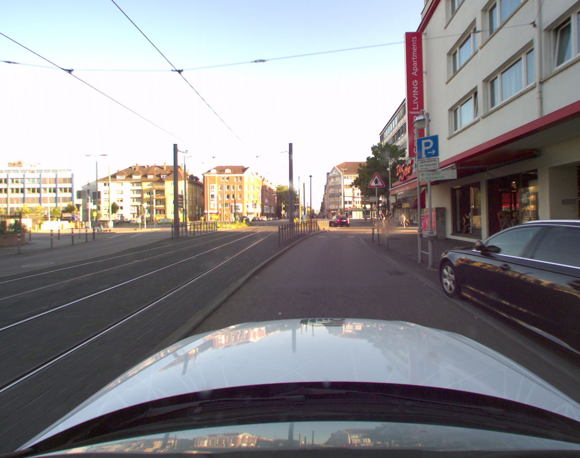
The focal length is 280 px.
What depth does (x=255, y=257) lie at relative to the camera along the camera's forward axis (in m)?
9.87

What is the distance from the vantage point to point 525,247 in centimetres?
305

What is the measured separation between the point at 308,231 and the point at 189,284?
15.2m

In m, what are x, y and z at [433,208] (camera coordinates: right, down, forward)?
(7.77, -1.08, 14.18)

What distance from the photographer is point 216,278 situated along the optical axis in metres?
6.70

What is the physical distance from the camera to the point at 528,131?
596 centimetres

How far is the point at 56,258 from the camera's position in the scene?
1227 cm

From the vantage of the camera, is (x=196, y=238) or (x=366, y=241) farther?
(x=196, y=238)

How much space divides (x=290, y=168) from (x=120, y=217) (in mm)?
80807

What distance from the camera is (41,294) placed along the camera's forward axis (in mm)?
5959

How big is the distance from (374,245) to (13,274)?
41.4ft

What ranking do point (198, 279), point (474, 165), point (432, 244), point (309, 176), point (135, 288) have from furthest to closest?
point (309, 176)
point (432, 244)
point (474, 165)
point (198, 279)
point (135, 288)

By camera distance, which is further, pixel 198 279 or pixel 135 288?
pixel 198 279

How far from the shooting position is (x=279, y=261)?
31.0 feet

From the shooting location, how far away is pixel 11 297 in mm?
6140

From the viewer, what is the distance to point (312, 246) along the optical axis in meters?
13.6

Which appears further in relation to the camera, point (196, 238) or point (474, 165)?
point (196, 238)

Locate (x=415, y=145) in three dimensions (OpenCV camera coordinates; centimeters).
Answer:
(354, -230, 734)

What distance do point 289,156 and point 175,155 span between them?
25.6 feet

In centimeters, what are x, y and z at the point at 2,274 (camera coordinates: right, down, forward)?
(-827, 126, 912)

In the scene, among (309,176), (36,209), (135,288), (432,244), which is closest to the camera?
(135,288)

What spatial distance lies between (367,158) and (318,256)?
33.2 metres

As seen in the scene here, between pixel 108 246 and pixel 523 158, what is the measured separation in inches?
780
